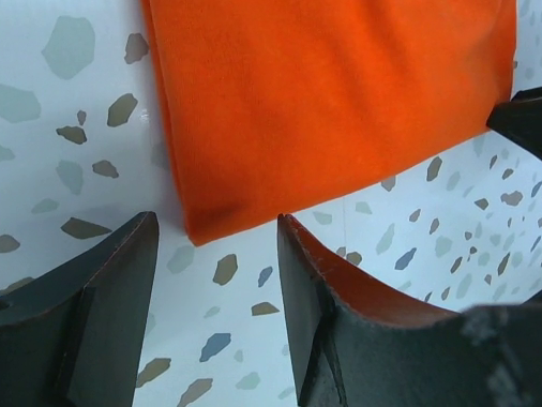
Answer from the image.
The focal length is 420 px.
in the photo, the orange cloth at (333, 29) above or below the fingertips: above
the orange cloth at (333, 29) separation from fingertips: 9 centimeters
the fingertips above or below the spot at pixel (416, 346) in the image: above
